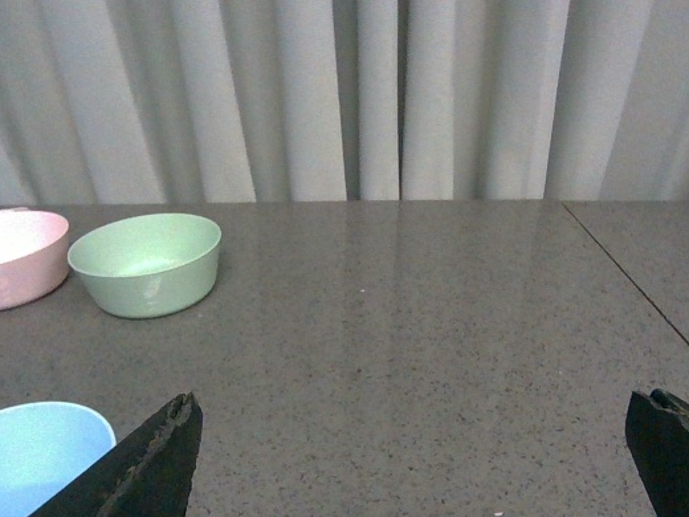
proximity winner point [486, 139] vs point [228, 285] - point [228, 285]
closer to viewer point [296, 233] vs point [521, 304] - point [521, 304]
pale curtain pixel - [369, 82]
